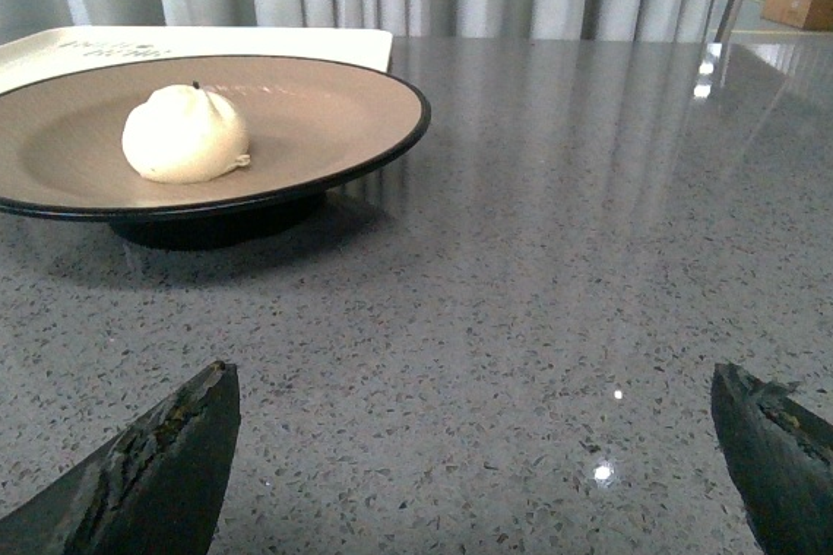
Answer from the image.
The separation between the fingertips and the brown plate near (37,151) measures 27.2 cm.
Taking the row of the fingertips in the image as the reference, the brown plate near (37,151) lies above it.
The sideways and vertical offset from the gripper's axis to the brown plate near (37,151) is 19.2 cm left and 2.9 cm down.
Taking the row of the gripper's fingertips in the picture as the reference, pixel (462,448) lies below it.
